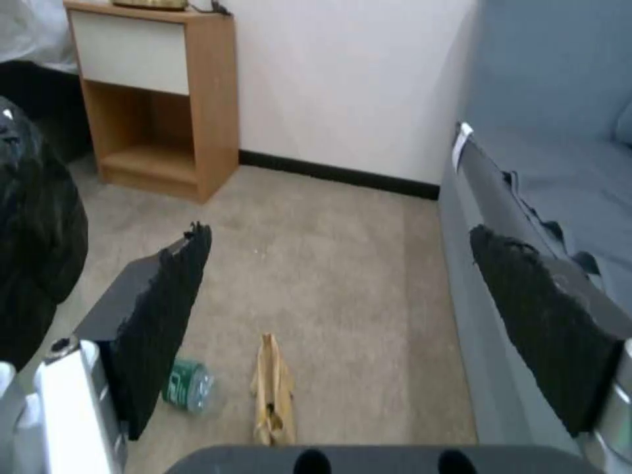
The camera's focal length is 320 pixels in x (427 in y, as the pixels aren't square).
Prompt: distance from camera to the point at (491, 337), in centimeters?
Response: Approximately 53.7 cm.

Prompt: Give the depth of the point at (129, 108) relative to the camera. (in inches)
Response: Approximately 48.3 in.

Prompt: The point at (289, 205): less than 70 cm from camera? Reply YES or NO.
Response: NO.

